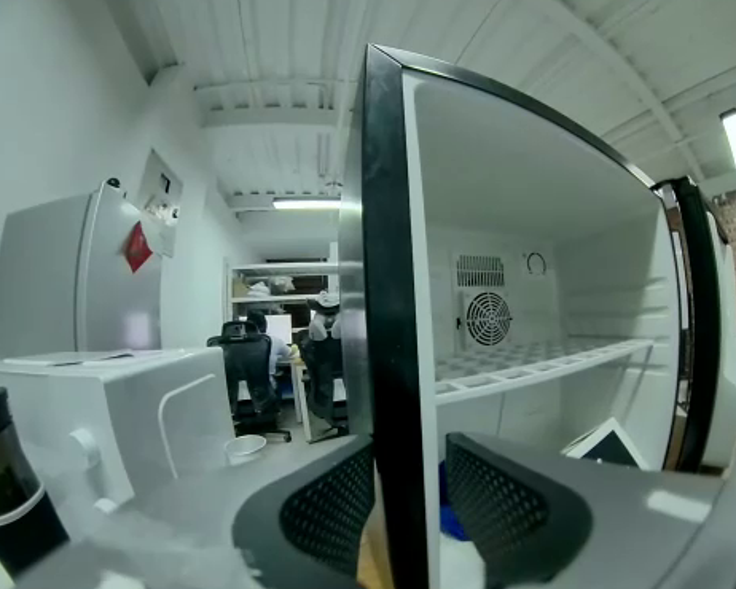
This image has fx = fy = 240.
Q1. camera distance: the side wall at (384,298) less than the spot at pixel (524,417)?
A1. Yes

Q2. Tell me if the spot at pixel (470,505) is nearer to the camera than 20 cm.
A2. Yes

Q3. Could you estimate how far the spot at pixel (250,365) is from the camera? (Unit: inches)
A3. ~74.8 in

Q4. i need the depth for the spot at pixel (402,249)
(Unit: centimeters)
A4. ~10.3 cm

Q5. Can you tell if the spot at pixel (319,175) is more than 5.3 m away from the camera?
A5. No

